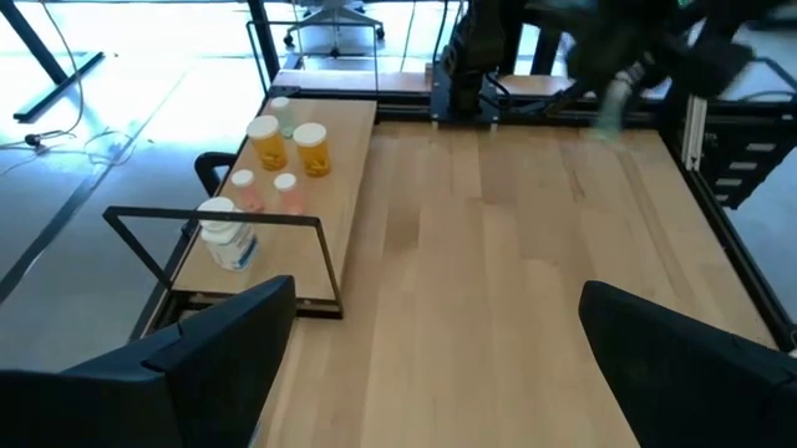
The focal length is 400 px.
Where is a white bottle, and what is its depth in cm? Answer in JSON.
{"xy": [228, 237], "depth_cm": 44.2}
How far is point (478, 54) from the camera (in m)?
0.624
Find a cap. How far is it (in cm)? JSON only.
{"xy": [311, 132], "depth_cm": 54.9}
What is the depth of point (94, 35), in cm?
278.1
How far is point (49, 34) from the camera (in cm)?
255.1
